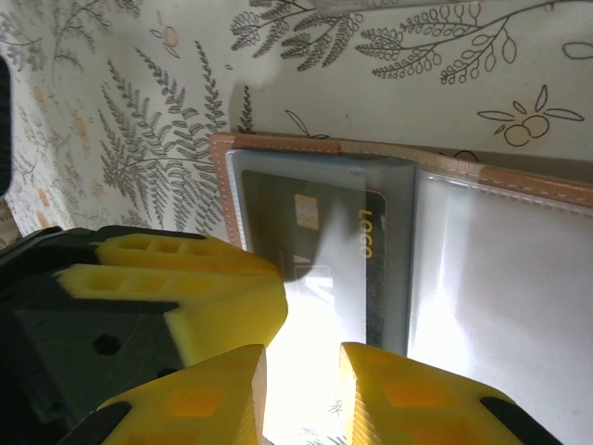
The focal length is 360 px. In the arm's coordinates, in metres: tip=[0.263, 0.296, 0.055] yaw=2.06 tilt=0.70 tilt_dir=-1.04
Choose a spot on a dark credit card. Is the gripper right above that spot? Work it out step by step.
Dark credit card: at (320, 231)
Spot straight below the gripper: (362, 302)
Error right in the image ≈ -0.016 m
Error up in the image ≈ 0.021 m
Image right, in the arm's axes = (cos(yaw), sin(yaw)) = (cos(2.06), sin(2.06)) = (-0.470, 0.883)
Image up, in the arm's axes = (-sin(yaw), cos(yaw)) = (-0.883, -0.470)
Move = error right × image right + error up × image up = -0.016 × (-0.470, 0.883) + 0.021 × (-0.883, -0.470) = (-0.011, -0.024) m
Goal = tip + move = (0.263, 0.296) + (-0.011, -0.024) = (0.252, 0.272) m
Distance to move = √((-0.011)² + (-0.024)²) = 0.026 m
Lined up (within 0.02 m)? 0.026 ≥ 0.02, so no
